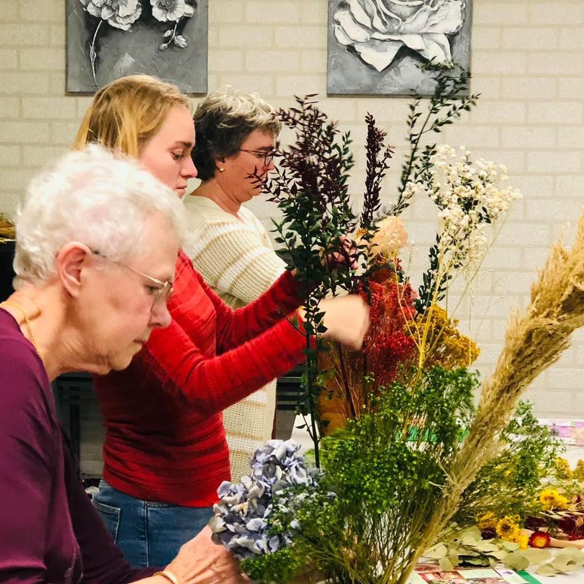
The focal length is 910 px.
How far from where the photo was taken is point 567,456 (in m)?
2.57

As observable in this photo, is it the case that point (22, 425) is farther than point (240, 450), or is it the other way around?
point (240, 450)

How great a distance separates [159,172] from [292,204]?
880mm

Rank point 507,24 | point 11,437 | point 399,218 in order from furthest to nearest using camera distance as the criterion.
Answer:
point 507,24
point 399,218
point 11,437

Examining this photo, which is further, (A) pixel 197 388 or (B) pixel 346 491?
(A) pixel 197 388

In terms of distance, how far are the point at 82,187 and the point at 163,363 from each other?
0.53 m

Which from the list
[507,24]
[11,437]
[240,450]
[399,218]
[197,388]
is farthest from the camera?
[507,24]

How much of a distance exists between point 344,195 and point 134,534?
1.03 meters

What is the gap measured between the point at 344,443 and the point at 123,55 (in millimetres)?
3830

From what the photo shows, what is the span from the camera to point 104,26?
4.52 m

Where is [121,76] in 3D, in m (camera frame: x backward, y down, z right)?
(-4.53, -1.08, -0.85)

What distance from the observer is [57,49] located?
4.58 metres

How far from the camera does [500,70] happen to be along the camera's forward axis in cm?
446

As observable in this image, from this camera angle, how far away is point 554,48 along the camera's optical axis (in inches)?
175

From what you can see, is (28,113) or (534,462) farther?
(28,113)

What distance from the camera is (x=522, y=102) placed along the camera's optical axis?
14.7 feet

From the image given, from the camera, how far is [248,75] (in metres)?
4.53

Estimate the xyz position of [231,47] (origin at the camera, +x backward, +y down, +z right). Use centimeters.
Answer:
(-453, -122, -30)

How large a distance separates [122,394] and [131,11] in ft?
10.5

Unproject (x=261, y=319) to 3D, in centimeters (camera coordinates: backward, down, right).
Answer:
(-211, 6, -7)

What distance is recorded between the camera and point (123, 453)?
1.81 m

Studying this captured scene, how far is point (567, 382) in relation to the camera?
14.8 feet

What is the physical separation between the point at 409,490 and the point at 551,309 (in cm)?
30
